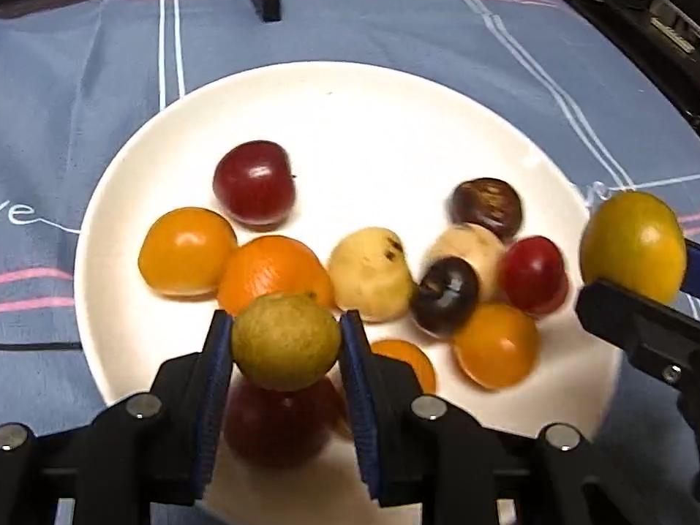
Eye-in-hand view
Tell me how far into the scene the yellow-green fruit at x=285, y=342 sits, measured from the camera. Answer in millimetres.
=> 105 mm
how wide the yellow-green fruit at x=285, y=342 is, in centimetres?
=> 2.7 cm
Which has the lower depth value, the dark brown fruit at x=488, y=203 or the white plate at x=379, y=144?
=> The dark brown fruit
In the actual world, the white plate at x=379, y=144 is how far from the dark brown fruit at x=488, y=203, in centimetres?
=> 7.6 cm
